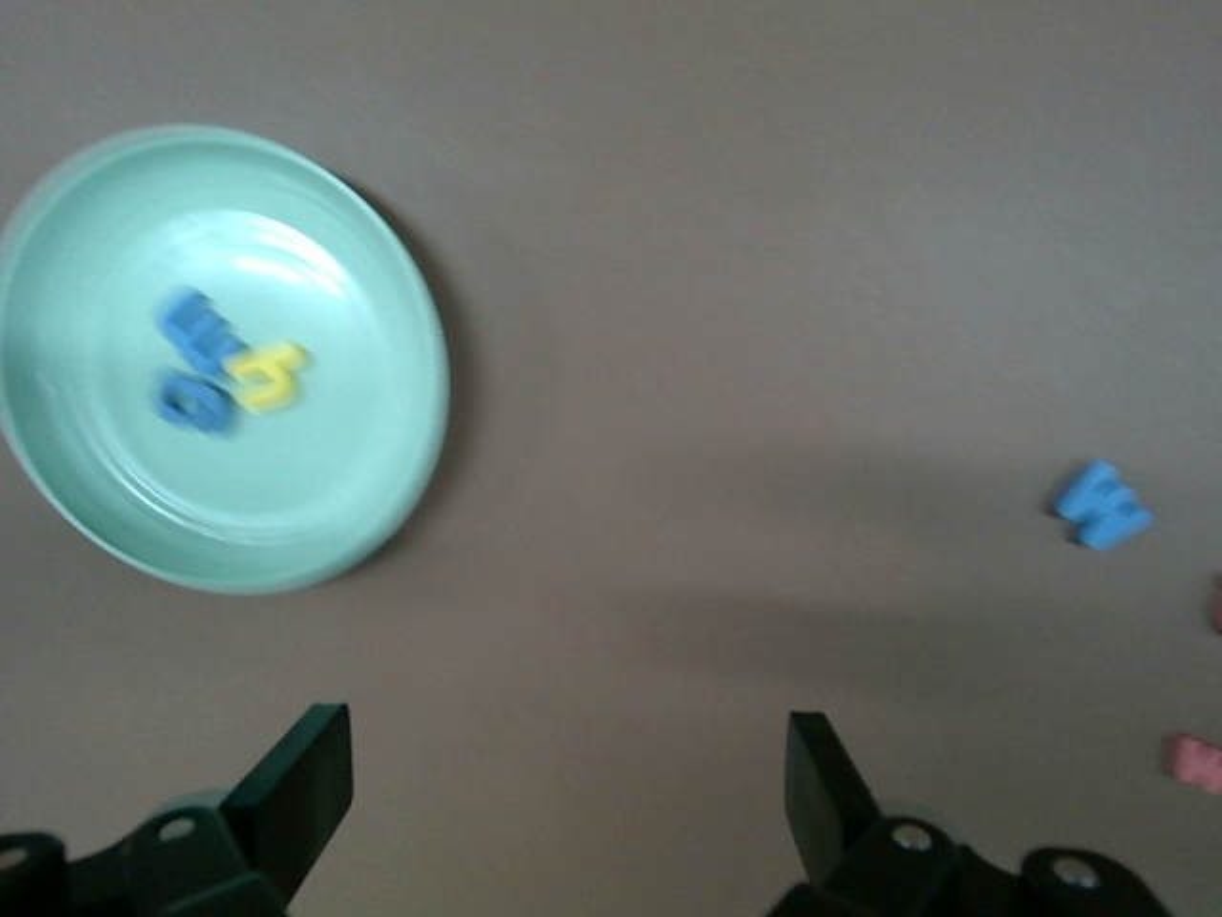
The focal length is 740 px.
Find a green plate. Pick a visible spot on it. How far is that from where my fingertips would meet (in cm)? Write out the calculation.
Where the fingertips would meet: pixel (570, 746), depth ≈ 16.4 cm
Green plate: pixel (270, 505), depth ≈ 35.0 cm
Forward = object depth - fingertip depth = 35.0 - 16.4 = 18.6 cm
Right of the fingertips ≈ -15.4 cm
Down from the fingertips ≈ -4.4 cm
Straight-line distance = √(forward² + right² + down²) = √(18.6² + (-15.4)² + (-4.4)²) = 24.5 cm
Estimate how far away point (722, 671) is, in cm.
37.4
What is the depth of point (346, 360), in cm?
33.8
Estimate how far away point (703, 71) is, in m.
0.323
